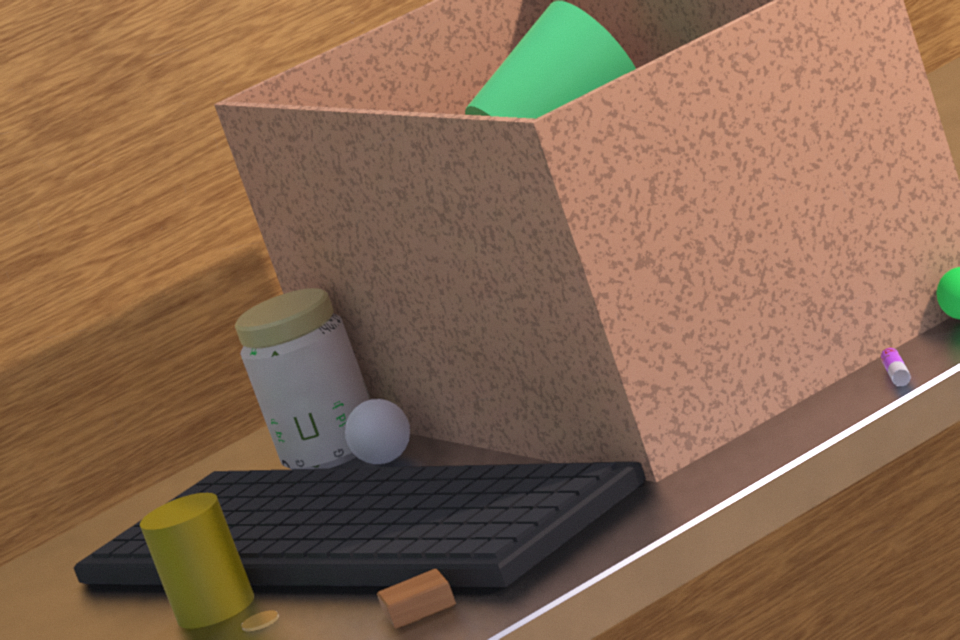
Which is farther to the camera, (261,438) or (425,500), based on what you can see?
(261,438)

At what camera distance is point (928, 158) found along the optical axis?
2.238m

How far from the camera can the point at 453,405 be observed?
232.2 centimetres

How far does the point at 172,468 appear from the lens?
107.21 inches

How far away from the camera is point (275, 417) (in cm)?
237.0

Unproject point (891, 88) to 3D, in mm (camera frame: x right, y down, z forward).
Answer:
(239, -135, 2220)

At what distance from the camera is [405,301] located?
91.15 inches

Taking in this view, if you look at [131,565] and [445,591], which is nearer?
[445,591]

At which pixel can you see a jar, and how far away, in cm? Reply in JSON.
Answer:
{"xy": [302, 376], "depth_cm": 235.3}

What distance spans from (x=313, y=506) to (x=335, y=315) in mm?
166

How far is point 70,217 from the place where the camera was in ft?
8.749

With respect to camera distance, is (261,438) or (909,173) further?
(261,438)

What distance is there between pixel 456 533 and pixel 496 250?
0.172 metres

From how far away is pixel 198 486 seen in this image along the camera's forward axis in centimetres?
237.2

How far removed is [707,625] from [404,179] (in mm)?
837

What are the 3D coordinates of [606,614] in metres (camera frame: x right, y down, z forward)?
(0.068, 0.158, 2.049)

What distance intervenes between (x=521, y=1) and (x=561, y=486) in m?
0.482

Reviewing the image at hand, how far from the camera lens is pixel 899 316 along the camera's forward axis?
7.334 feet

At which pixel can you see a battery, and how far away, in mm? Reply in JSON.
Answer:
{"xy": [895, 367], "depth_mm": 2171}
